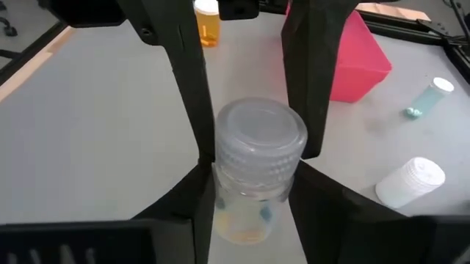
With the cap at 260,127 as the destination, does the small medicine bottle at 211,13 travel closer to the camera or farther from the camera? closer
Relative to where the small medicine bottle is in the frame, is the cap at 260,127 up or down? down
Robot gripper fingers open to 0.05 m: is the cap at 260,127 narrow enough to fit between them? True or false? true
